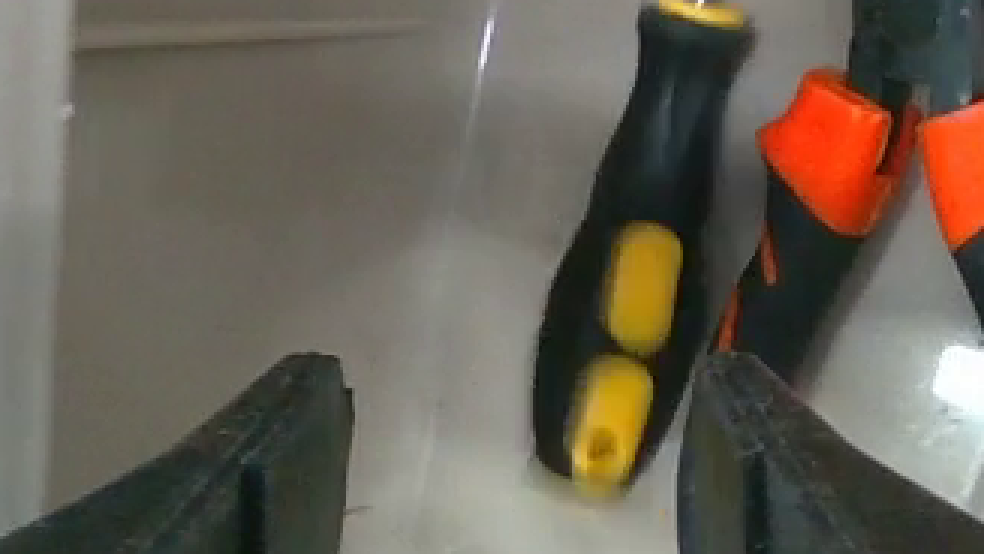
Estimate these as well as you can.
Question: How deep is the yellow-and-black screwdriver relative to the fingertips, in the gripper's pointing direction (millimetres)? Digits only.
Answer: 31

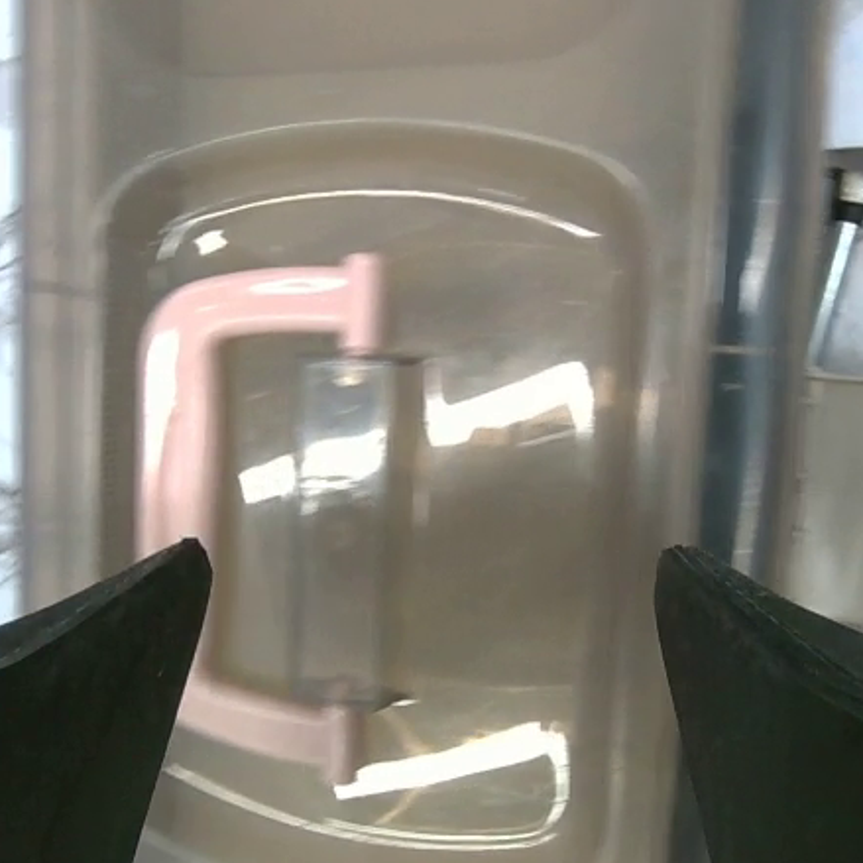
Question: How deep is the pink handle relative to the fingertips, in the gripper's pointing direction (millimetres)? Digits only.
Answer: 61

